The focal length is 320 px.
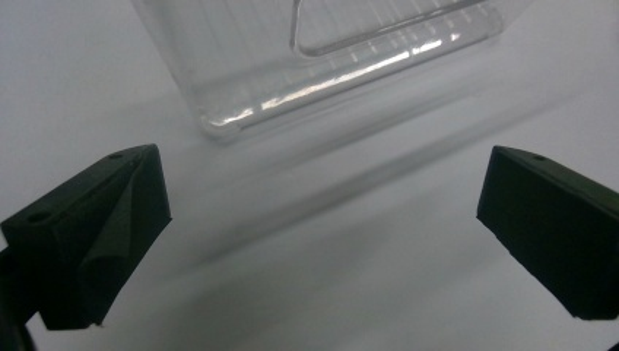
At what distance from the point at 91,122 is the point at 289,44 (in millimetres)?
85

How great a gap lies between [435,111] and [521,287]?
0.077m

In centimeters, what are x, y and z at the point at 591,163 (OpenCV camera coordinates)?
(12.6, -0.5, 14.0)

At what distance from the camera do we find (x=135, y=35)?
0.130m

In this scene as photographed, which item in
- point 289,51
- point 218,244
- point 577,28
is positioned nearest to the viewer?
point 218,244

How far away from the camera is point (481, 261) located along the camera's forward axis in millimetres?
122

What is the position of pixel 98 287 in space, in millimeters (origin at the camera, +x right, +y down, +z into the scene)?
(-41, 22, 61)

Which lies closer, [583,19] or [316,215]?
[316,215]

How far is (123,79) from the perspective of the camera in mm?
125

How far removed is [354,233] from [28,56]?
0.144 m

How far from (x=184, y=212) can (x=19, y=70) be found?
8.6 cm

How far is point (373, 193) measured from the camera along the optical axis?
0.124m

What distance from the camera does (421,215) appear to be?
0.124m

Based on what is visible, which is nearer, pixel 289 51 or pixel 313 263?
pixel 313 263

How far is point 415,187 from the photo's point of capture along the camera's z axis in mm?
127

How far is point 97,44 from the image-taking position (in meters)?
0.127

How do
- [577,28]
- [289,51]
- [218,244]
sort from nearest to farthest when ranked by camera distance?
[218,244] → [289,51] → [577,28]

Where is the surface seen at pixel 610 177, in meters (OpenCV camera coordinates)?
(0.134, 0.001, 0.139)

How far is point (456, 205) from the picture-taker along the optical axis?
0.127 metres

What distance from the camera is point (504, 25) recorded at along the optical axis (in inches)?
6.10

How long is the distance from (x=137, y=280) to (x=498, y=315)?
13.0cm

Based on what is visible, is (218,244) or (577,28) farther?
(577,28)
